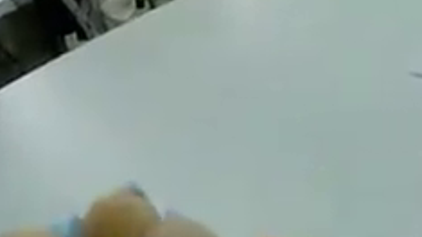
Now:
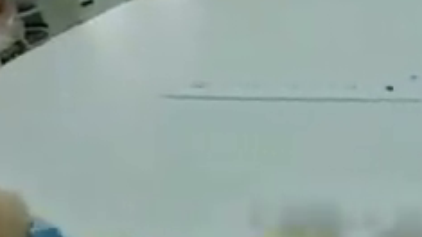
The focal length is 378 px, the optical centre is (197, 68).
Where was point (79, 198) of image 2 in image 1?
[355, 232]
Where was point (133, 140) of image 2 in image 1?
[404, 136]
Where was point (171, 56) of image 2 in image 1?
[394, 16]
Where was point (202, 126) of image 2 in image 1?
out of view
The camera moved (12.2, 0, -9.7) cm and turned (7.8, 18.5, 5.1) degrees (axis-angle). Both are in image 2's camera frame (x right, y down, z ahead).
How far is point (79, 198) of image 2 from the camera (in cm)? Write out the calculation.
Same point in image 1: (355, 232)
Lens distortion: too large to triangulate
Estimated depth ≈ 26.6 cm
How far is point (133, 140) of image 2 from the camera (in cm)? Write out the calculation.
Same point in image 1: (404, 136)
Lens distortion: too large to triangulate
Estimated depth ≈ 33.6 cm
